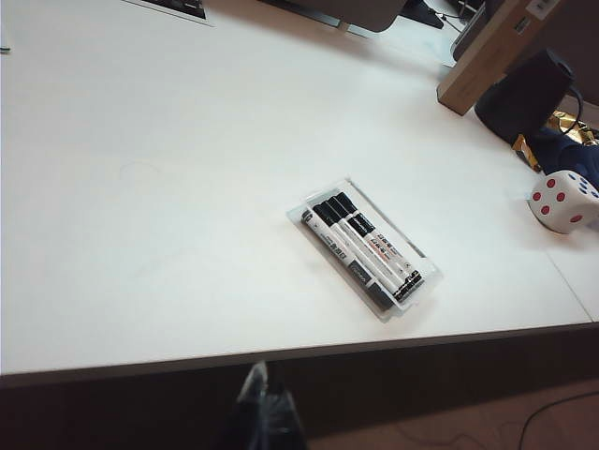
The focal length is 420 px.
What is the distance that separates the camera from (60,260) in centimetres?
34.5

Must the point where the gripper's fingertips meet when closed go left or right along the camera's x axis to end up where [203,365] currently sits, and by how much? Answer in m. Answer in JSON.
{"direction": "left", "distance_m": 0.076}

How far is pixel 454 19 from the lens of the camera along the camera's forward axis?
1409 millimetres

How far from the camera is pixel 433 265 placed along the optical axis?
54.3 centimetres

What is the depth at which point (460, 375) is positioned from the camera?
1441 millimetres

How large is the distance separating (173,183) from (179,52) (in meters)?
0.26

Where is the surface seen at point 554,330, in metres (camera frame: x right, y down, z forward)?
(0.345, 0.146, 0.596)

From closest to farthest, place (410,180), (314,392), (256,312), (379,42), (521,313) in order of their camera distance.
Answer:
(256,312), (521,313), (410,180), (379,42), (314,392)

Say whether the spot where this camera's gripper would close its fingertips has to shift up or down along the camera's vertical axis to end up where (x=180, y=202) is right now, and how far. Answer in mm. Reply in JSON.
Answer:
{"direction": "up", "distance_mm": 63}

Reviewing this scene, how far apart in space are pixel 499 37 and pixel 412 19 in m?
0.49

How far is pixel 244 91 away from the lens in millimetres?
615

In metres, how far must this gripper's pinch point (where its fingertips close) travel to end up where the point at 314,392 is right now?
1.16

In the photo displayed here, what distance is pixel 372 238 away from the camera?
0.51m

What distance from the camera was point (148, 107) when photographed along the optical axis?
1.659 feet

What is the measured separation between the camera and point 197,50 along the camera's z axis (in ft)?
2.07

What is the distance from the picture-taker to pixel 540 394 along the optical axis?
1.55m

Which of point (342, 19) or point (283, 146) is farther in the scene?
point (342, 19)

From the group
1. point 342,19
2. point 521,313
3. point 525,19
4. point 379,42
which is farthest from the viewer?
point 379,42

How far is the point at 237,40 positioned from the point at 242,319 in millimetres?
503

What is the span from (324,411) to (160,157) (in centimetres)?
91.8

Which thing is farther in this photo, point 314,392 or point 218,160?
point 314,392

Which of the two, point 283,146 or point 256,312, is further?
point 283,146

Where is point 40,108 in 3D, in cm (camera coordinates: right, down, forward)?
(-27.1, -12.0, 43.4)

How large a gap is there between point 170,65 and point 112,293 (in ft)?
1.18

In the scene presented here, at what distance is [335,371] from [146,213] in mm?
973

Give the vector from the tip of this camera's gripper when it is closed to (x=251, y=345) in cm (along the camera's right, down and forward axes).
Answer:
(-4.0, 6.6, 27.5)

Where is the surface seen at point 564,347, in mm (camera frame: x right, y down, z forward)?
(1073, 505, 1780)
